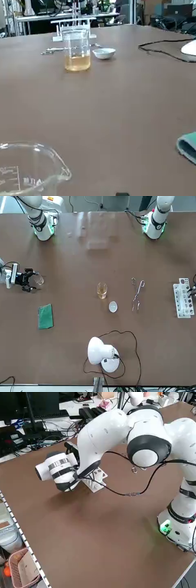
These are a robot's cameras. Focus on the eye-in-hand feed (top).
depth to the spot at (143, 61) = 71.8 cm.
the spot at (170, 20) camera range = 143.9 cm.
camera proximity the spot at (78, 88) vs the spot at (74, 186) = The spot at (74, 186).
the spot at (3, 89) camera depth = 53.0 cm.
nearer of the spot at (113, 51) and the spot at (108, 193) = The spot at (108, 193).
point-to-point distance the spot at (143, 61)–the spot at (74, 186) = 54.0 cm.
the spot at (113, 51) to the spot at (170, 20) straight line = 81.8 cm.
